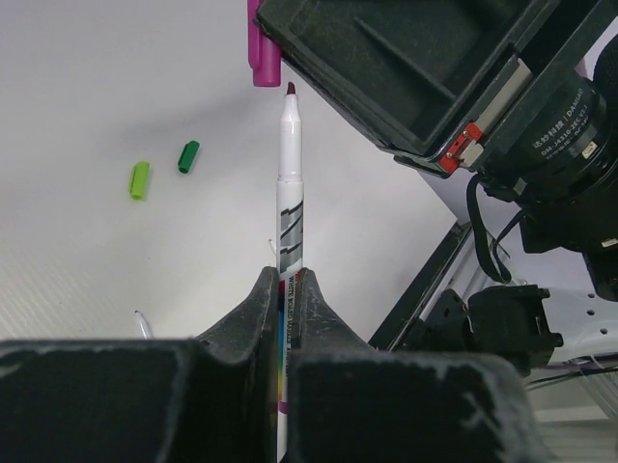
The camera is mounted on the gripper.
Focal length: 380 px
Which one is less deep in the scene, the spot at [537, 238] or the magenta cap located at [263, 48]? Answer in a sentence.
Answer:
I'd say the magenta cap located at [263, 48].
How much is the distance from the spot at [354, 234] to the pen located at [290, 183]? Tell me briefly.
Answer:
Somewhere around 37.5 cm.
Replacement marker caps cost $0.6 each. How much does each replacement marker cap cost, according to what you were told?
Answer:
$0.6 each
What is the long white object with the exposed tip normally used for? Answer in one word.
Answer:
Writing
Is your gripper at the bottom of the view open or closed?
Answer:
It is closed around an object.
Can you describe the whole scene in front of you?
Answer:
My black gripper is holding a white marker with a dark red tip above a pale work surface. A bright magenta cap-like piece is just above the tip, next to a large black piece of equipment, and two small green pieces lie on the surface. More black and white equipment with cables is visible on the right.
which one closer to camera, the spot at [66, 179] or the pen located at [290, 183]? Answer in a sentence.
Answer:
The pen located at [290, 183] is nearer.
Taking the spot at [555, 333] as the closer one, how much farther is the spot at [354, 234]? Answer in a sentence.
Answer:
That's about 15.9 cm.
